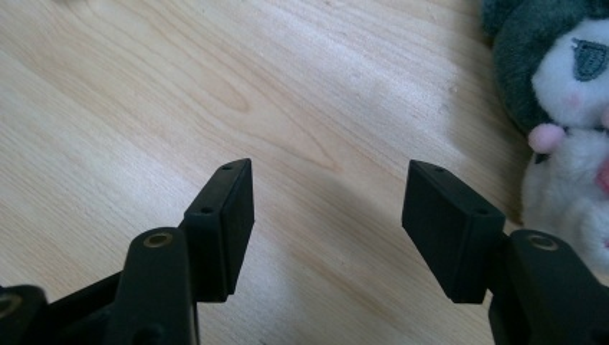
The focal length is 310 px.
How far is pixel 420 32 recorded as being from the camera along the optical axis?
0.14 meters

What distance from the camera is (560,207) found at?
0.316 feet

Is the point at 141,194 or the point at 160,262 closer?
the point at 160,262

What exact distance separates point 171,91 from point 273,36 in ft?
0.18

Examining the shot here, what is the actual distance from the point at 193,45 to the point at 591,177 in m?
0.16

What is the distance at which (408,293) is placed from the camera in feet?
0.42

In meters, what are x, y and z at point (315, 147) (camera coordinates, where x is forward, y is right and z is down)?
(0.138, 0.005, -0.012)

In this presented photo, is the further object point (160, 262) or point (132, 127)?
point (132, 127)

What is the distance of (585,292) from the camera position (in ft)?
0.18

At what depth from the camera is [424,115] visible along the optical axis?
0.14 m

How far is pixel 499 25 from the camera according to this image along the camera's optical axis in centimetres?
11.5

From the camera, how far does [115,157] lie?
147mm

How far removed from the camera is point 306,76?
141 mm

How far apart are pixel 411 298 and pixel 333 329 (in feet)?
0.12

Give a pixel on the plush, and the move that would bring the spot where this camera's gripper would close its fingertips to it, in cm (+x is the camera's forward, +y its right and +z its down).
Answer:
(568,92), offset (-1.9, 7.1, -3.3)

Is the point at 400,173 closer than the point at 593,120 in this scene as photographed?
No

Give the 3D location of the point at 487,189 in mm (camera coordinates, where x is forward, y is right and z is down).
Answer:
(129, 77, 6)

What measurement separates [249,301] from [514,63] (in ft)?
0.45
